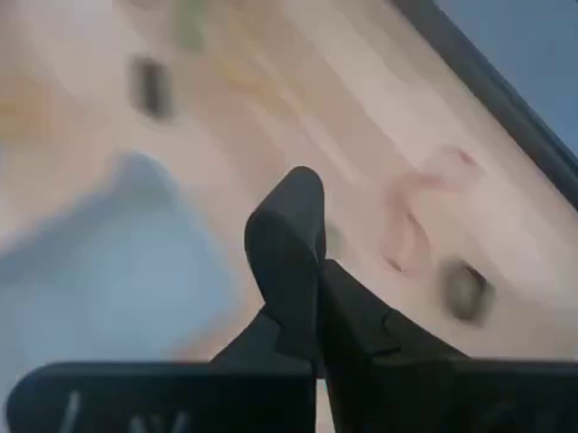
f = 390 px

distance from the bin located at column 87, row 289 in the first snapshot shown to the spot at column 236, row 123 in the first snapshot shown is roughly 20 cm
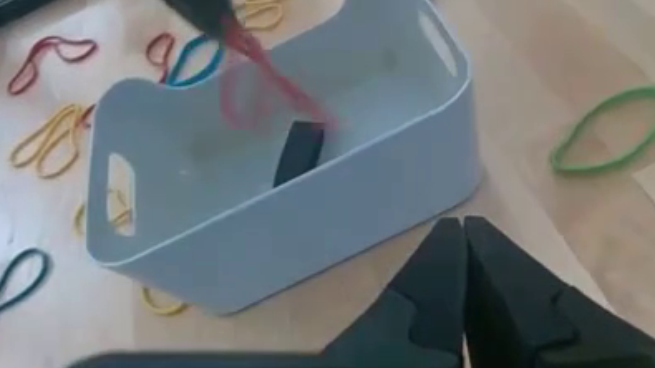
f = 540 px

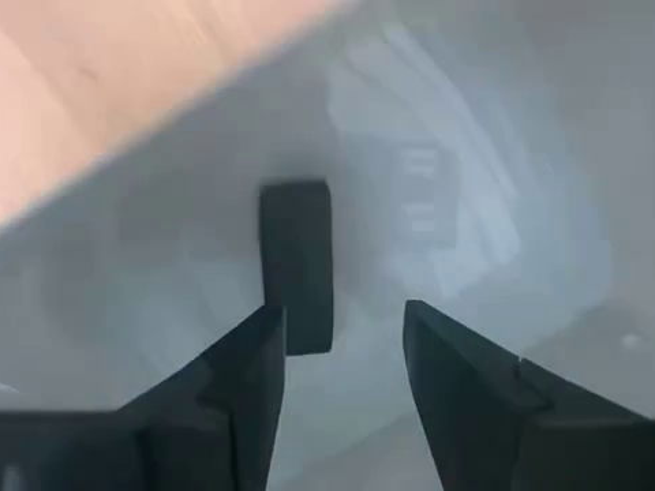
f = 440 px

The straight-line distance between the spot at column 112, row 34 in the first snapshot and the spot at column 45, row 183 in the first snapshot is 17 cm.
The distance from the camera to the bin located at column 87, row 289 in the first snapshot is 33 cm.
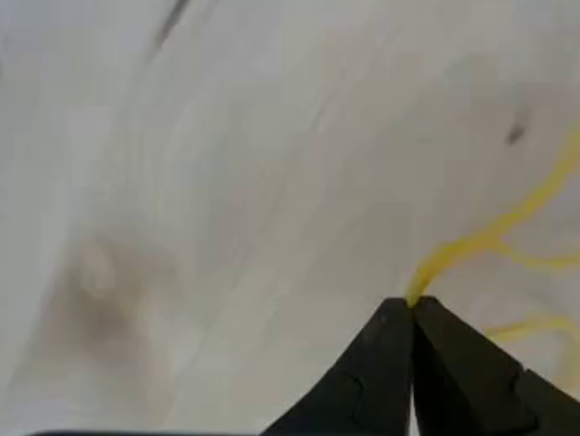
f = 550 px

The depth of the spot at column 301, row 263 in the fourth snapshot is 14 cm.
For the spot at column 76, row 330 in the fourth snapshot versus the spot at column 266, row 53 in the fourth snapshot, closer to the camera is the spot at column 266, row 53 in the fourth snapshot.
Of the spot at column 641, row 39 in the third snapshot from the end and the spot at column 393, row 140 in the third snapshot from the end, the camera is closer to the spot at column 393, row 140 in the third snapshot from the end.
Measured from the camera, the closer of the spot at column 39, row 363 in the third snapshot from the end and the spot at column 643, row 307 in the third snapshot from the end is the spot at column 643, row 307 in the third snapshot from the end.
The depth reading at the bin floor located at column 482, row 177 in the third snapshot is 15 cm.
